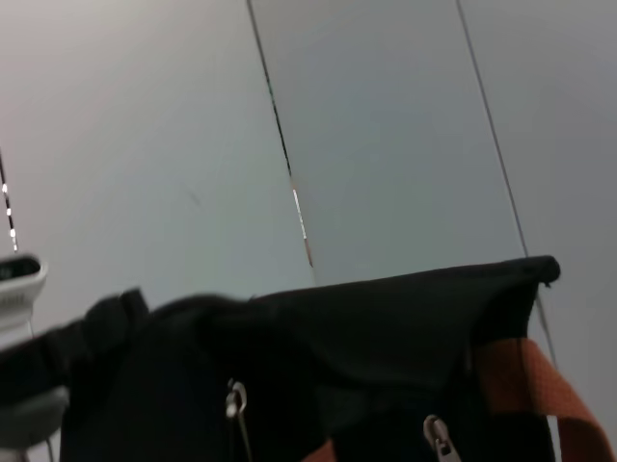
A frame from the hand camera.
Prompt: What's the camera's distance to pixel (382,66)? A rough figure will do.
Response: 72 cm.

Prompt: How far apart are pixel (382,66) and pixel (66,71) in real space, point to point? A rough figure will do.
Response: 41 cm.

Prompt: Estimate the distance from the camera to pixel (31,105). A rough figure will do.
Response: 75 cm.

Prompt: Determine whether pixel (66,71) is positioned at a distance of less than 40 cm from the camera.
Response: No.

Prompt: What's the distance to pixel (483,217) from the camera position? A rough figure will do.
Response: 63 cm.

Prompt: Could you estimate how far pixel (141,101) is from the camera? A rough figure will do.
Response: 81 cm.

Prompt: need distance pixel (31,105) to pixel (355,214)
A rough figure will do.
Response: 44 cm.

Prompt: Pixel (178,197): more than 170 cm from the lens or not?
Response: No.

